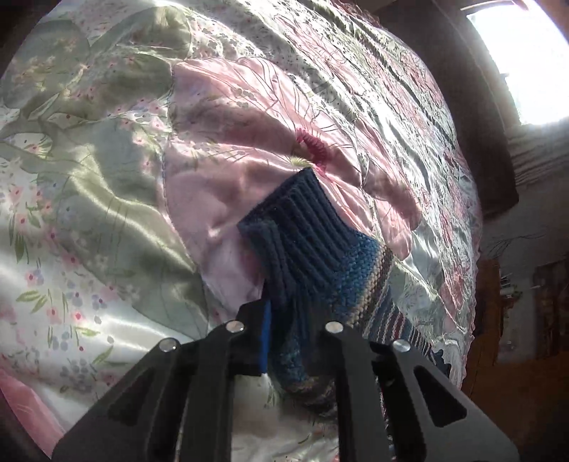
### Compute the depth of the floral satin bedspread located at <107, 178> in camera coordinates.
7.2 cm

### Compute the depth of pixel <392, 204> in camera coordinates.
27.0 cm

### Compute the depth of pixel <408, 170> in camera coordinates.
35.7 cm

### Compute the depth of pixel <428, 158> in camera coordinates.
54.4 cm

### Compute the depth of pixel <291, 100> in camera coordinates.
16.3 cm

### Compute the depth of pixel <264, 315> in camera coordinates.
8.7 cm

